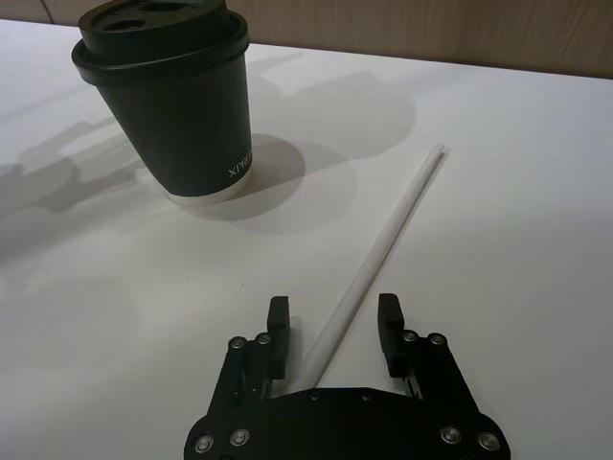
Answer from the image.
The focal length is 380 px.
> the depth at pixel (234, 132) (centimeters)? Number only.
21.5
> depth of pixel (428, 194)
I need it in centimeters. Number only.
23.8
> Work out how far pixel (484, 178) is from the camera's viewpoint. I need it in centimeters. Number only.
24.5
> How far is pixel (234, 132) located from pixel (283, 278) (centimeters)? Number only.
8.7
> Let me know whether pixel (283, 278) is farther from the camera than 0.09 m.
Yes.
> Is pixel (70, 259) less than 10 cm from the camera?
No.
